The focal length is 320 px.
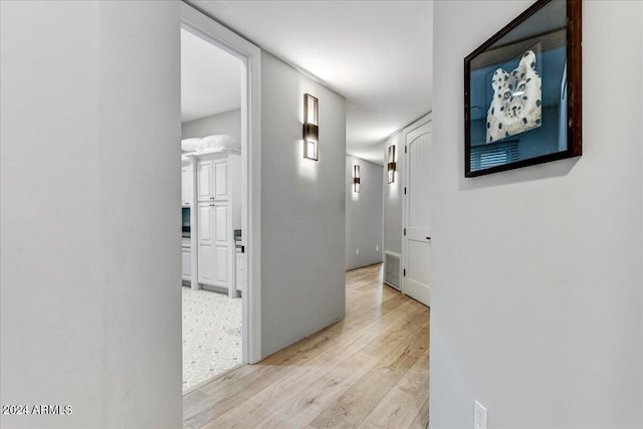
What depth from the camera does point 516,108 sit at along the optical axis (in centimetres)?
103

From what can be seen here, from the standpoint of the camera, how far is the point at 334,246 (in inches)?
134

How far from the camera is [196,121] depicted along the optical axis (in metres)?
4.91

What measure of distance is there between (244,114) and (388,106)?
82.8 inches

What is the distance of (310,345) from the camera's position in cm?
281

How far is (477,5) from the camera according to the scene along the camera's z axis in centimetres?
126

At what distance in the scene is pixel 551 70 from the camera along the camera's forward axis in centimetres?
90

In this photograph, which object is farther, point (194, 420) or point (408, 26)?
point (408, 26)

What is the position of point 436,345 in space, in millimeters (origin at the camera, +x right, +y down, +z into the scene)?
(555, 630, 1537)

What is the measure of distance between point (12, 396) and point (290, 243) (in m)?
2.21

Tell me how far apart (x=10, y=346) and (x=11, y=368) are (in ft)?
0.15

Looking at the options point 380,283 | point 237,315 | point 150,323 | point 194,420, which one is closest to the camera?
point 150,323

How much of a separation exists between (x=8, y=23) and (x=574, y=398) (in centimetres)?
161

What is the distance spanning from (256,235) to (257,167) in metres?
0.54

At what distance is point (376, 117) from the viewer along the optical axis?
432 centimetres

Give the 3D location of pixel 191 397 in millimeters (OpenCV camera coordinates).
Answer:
(-811, 1140, 1986)

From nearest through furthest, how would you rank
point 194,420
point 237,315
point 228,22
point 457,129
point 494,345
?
point 494,345 < point 457,129 < point 194,420 < point 228,22 < point 237,315

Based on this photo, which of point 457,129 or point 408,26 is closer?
point 457,129

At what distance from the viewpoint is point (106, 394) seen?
0.76 m

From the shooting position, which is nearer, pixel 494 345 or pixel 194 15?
pixel 494 345

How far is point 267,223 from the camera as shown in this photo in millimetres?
2604

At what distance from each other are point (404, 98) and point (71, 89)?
11.4ft

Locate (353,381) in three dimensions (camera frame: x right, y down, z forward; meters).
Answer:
(0.22, 1.15, 2.19)
